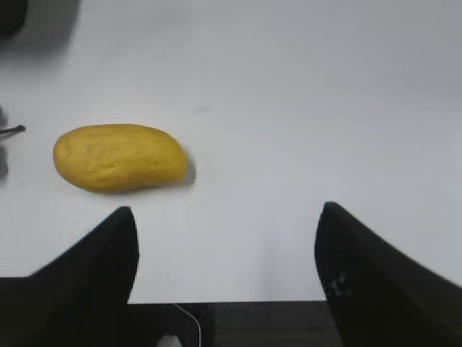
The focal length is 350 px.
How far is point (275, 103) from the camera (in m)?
0.404
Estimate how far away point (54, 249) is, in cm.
36.2
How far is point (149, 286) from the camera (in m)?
0.337
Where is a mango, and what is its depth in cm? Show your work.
Pixel: (119, 156)
Endpoints: (54, 162), (185, 153)
Span in the image = sqrt((185 - 54)^2 + (162 - 153)^2) = 131 px
Physical span ≈ 12.1 cm
Distance from the camera = focal length * physical span / span in the image = 350 * 12.1 / 131 = 32.3 cm
